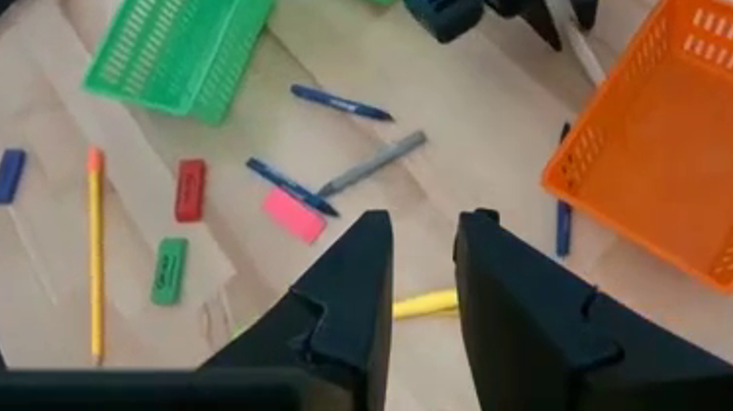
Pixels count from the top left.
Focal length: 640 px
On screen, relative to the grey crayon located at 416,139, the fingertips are lower.
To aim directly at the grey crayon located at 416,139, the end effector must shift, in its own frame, down.
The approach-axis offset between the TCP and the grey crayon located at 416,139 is 0.33m.
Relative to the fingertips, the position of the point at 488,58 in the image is higher.
